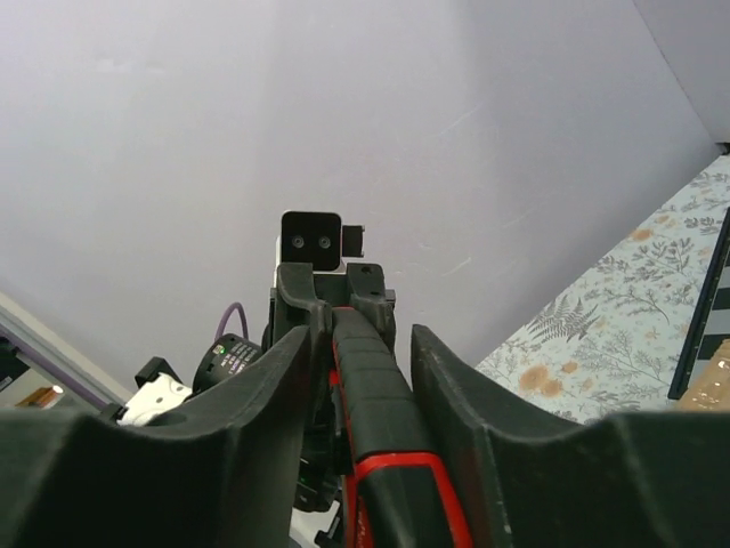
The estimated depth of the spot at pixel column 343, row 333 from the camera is 0.15 m.
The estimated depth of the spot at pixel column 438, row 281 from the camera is 0.76 m.
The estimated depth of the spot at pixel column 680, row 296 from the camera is 0.57 m.
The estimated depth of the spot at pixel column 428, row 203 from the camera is 0.72 m.
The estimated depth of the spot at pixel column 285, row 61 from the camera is 0.64 m.
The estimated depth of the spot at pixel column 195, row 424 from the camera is 0.07 m.
